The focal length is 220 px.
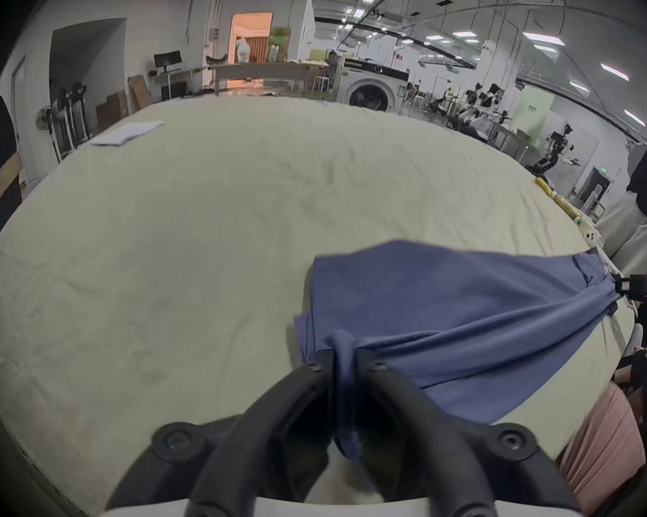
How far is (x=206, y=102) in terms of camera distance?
63.5cm

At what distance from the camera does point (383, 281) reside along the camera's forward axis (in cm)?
17.6

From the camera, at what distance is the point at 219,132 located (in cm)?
37.9

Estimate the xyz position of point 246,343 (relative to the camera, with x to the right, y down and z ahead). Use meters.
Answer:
(-0.050, 0.055, 0.133)

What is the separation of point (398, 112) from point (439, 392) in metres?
2.17

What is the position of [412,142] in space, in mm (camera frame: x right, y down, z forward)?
(228, -304, 499)

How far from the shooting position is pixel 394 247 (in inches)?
7.95

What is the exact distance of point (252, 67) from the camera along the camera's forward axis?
1176mm

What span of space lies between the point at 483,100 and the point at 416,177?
5.32 metres

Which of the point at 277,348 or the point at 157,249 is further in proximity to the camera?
the point at 157,249

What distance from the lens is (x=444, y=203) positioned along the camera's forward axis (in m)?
0.30

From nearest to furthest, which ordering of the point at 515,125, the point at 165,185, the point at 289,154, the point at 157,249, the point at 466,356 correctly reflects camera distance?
the point at 466,356
the point at 157,249
the point at 165,185
the point at 289,154
the point at 515,125

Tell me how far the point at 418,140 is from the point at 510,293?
1.734 feet

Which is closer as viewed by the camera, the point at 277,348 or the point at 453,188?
the point at 277,348

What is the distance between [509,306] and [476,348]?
0.08 meters

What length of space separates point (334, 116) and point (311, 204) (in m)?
0.49

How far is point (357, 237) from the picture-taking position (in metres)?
0.22

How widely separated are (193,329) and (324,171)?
0.26 meters

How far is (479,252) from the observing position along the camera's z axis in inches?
8.74

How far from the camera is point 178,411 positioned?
0.09m

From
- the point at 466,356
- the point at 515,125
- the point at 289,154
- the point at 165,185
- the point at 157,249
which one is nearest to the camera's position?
the point at 466,356

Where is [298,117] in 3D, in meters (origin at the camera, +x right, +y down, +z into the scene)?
(-0.074, -0.374, 0.514)
